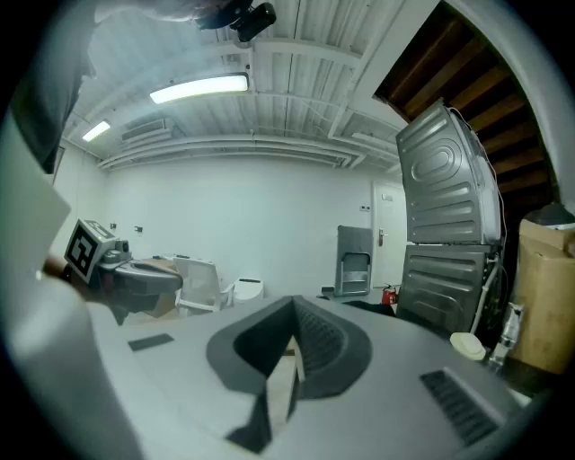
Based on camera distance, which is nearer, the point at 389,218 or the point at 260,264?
the point at 260,264

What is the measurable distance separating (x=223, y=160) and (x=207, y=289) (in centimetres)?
212.2

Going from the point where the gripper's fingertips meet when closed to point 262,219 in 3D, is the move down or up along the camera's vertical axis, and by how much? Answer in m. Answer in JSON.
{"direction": "up", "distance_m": 0.191}

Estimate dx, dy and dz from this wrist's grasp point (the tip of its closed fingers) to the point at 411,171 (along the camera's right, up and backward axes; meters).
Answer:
(0.813, 0.439, -0.584)

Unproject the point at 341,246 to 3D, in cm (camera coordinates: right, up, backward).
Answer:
(77.4, -28.5, -202.1)

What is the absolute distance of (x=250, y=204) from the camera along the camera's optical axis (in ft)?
6.944

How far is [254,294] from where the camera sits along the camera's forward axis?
152.3cm

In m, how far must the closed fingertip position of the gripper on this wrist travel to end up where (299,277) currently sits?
2.124

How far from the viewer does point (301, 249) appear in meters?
2.142

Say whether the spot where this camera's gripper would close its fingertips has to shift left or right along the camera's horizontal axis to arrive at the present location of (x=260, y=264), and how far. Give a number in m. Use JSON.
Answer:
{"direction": "left", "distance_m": 0.481}

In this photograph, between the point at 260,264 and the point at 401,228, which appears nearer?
the point at 260,264

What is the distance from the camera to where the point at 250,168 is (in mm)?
2170

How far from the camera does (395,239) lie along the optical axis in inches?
93.07

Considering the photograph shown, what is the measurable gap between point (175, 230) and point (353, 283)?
3.133 metres

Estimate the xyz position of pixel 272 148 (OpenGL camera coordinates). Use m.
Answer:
(-0.334, 1.365, -2.102)

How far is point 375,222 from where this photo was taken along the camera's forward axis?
2328 millimetres

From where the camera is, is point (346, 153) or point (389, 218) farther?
point (389, 218)

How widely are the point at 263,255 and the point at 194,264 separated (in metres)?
1.078

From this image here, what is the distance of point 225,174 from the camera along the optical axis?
2110 mm

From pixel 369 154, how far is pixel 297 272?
248.2cm

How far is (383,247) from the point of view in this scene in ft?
7.608

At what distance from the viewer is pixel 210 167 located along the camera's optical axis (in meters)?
2.090

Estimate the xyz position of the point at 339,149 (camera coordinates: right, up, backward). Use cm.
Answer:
(73.9, 124.1, -188.7)

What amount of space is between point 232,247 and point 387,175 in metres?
3.410

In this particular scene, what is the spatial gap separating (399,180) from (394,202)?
626 mm
